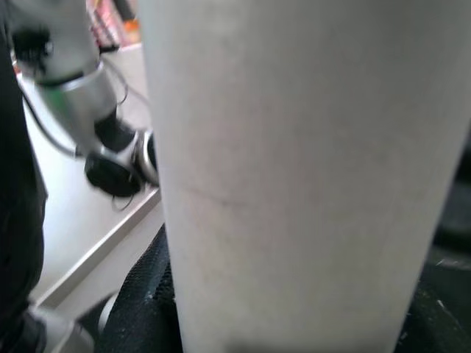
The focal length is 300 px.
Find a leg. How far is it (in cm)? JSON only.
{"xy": [294, 168], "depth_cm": 4.4}
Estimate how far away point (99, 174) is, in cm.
34.9
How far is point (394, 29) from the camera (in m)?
0.037
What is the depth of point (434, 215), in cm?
5.1
